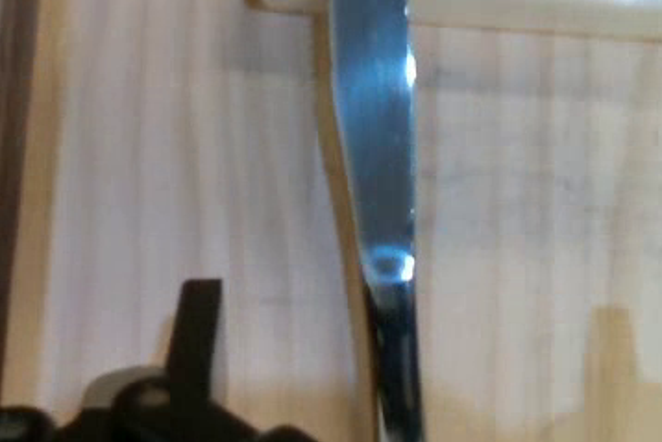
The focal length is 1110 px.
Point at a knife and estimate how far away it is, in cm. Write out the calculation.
Location: (376, 134)
Edge pixels: (337, 123), (412, 119)
Span in the image = sqrt((412 - 337)^2 + (123 - 119)^2) = 75 px
True span ≈ 1.5 cm
Depth = focal length * true span / span in the image = 1110 * 1.5 / 75 = 22.2 cm
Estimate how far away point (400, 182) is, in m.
0.225
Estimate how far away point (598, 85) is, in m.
0.249
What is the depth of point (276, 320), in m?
0.248
